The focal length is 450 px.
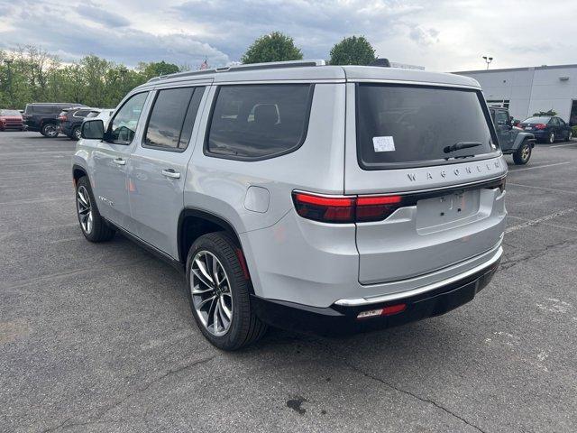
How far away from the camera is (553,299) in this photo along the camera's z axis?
13.5ft

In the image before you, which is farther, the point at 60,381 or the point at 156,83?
the point at 156,83

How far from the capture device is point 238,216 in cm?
270

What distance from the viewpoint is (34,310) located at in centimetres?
372

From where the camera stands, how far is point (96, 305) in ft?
12.6

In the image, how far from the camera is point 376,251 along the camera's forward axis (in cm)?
234

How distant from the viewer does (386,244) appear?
2365mm

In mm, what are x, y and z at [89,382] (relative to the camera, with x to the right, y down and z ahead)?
(-1225, 1025, 2768)

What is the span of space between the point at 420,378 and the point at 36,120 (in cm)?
2598

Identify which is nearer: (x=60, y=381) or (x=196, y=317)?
(x=60, y=381)

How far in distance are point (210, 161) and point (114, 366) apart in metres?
1.49

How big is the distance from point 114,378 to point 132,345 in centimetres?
40

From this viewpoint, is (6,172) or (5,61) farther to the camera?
(5,61)

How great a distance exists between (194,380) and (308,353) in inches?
31.7

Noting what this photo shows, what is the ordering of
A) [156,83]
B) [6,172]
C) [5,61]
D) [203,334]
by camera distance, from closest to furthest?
[203,334], [156,83], [6,172], [5,61]

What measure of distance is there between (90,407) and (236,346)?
919 millimetres

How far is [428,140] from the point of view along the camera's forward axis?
8.66ft

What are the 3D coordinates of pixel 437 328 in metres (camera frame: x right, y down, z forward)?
(1.17, 0.88, 3.52)

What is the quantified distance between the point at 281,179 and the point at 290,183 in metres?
0.08

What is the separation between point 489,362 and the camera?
307 centimetres

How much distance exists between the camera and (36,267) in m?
4.70

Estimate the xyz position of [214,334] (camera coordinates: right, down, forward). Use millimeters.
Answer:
(-519, 822, 3137)

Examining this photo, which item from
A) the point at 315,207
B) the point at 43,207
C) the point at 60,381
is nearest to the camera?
the point at 315,207
